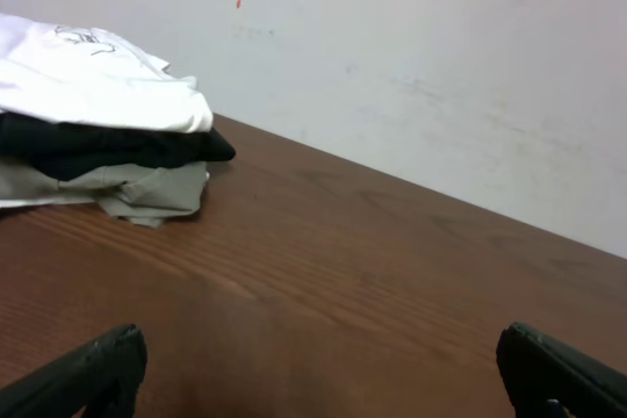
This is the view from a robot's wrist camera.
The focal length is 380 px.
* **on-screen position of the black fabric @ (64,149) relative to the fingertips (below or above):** above
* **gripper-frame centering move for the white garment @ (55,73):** left 8.3 in, then up 1.6 in
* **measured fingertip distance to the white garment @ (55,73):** 12.6 in
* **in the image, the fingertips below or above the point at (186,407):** above
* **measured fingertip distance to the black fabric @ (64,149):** 10.9 in
